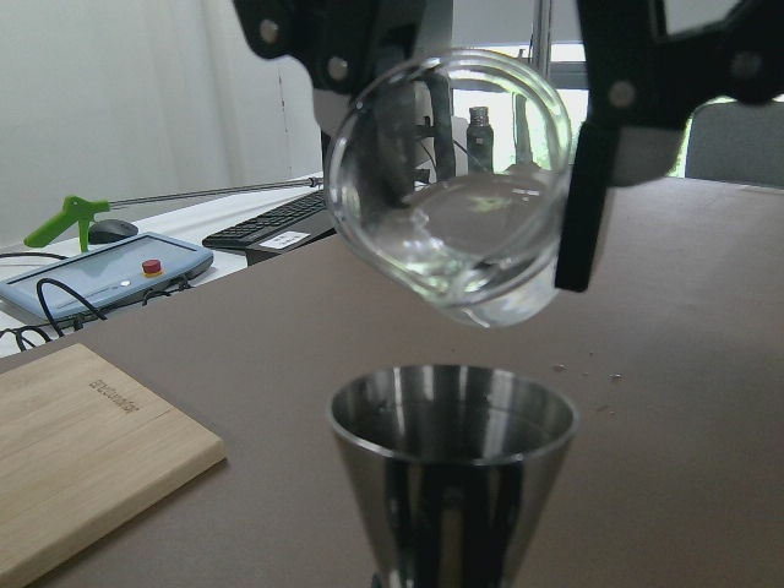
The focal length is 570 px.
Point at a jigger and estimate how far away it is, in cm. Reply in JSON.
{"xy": [453, 450], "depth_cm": 12.6}
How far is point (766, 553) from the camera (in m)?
0.321
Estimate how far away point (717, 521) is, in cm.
34.3
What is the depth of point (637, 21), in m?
0.107
